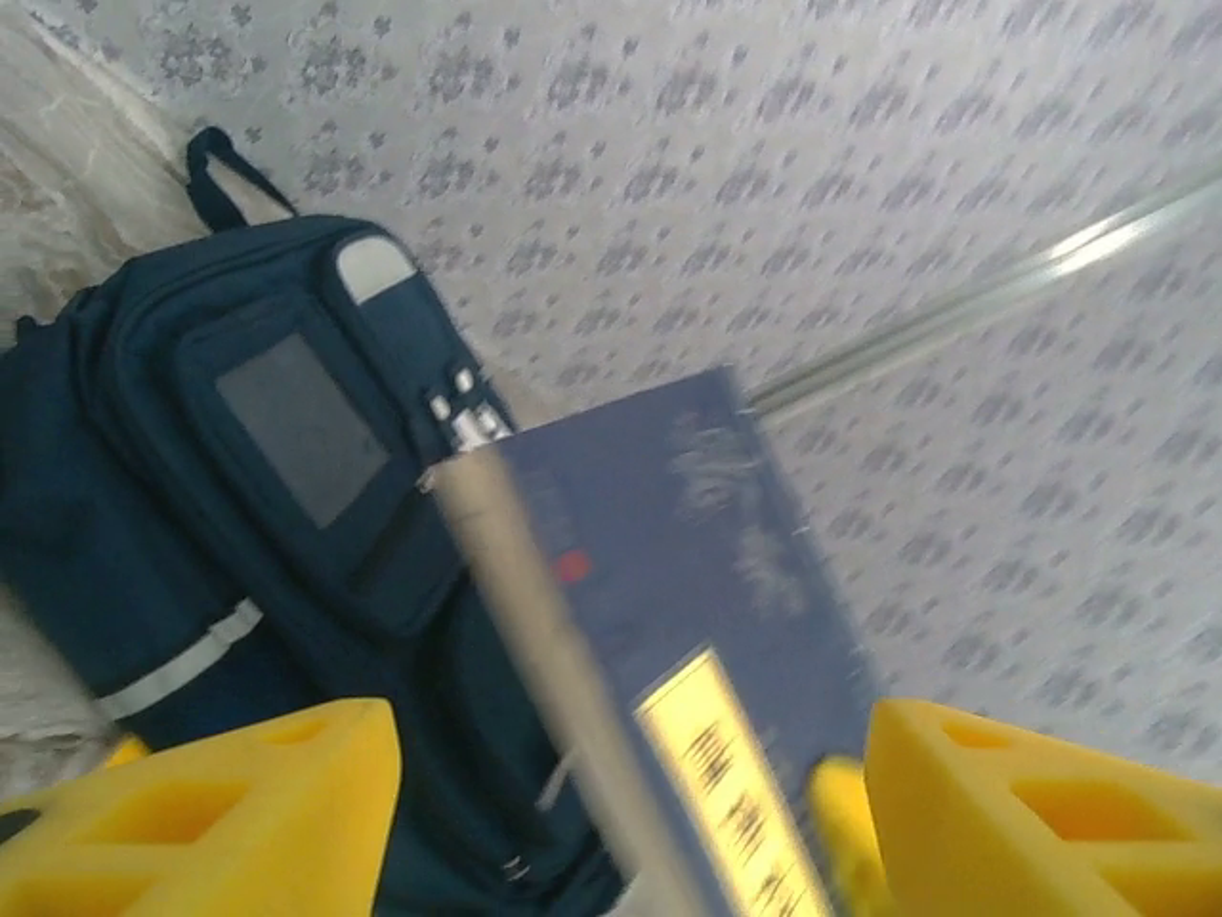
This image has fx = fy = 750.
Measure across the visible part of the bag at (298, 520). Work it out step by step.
Real span: about 31.5 cm
Edge pixels: (70, 303), (558, 766)
Apparent span = sqrt((558 - 70)^2 + (766 - 303)^2) = 673 px
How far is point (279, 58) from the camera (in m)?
0.51
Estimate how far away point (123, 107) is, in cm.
46.4
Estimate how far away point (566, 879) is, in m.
0.42
